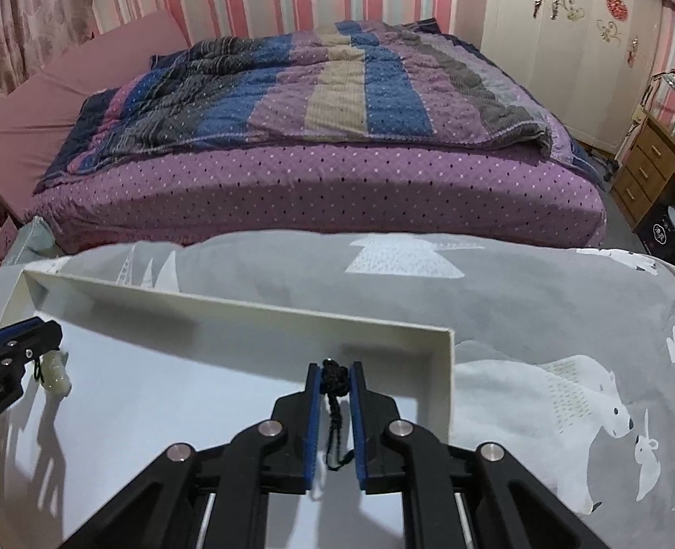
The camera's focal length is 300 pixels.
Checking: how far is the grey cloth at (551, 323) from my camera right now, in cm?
15.1 cm

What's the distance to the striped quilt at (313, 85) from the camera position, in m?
0.841 m

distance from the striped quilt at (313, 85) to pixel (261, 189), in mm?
447 mm

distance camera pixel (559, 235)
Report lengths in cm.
71.3 cm

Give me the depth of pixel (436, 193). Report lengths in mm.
680 mm

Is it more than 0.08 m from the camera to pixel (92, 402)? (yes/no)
yes

